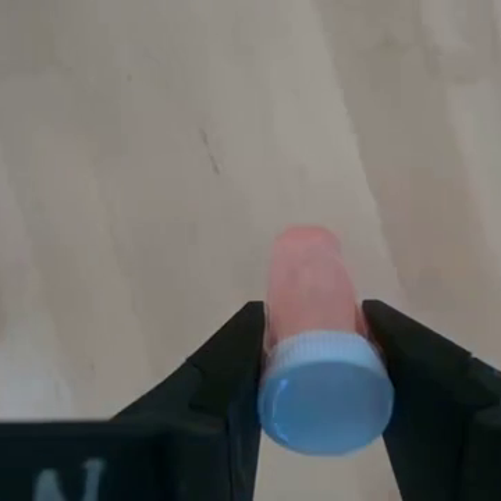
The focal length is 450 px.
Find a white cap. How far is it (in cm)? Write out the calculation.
Position in the image: (327, 390)
Edges: (326, 331), (326, 454)
Size in the image = 454 − 331 = 123 px
Actual size ≈ 2.4 cm
Depth = focal length × actual size ÷ size in the image = 450 × 2.4 ÷ 123 = 8.8 cm
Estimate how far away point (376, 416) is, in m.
0.082
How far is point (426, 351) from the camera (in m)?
0.077
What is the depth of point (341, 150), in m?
0.231
